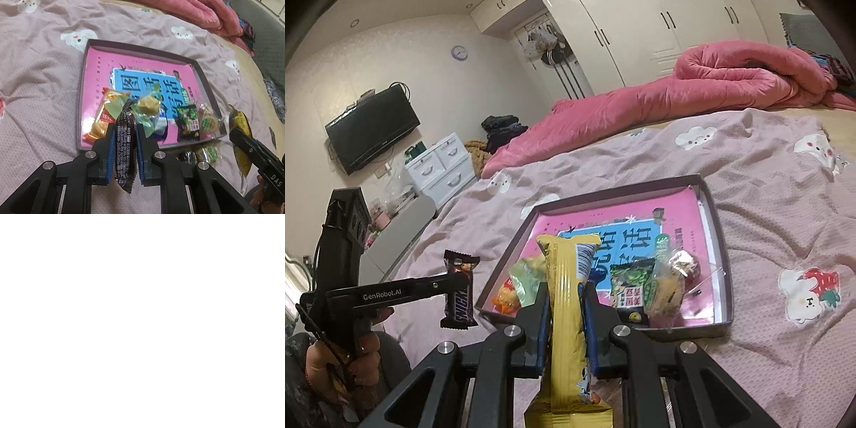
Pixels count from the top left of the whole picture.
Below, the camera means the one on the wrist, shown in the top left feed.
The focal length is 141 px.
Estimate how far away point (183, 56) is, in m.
0.354
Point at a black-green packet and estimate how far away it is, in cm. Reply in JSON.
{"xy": [188, 122], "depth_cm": 23.8}
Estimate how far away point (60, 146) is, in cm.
16.3
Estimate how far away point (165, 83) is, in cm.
31.2
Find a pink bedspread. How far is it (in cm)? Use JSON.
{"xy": [27, 76], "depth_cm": 20.7}
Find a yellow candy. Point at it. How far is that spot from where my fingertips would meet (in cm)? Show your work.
Where the fingertips would meet: at (126, 127), depth ~ 13.1 cm
Yellow candy: at (148, 106), depth ~ 20.3 cm
Forward = object depth - fingertip depth = 20.3 - 13.1 = 7.2 cm
Right of the fingertips ~ 3.1 cm
Down from the fingertips ~ -1.3 cm
Straight-line distance = sqrt(forward**2 + right**2 + down**2) = sqrt(7.2**2 + 3.1**2 + (-1.3)**2) = 7.9 cm
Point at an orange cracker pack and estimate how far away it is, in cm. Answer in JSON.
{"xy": [99, 128], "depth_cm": 18.7}
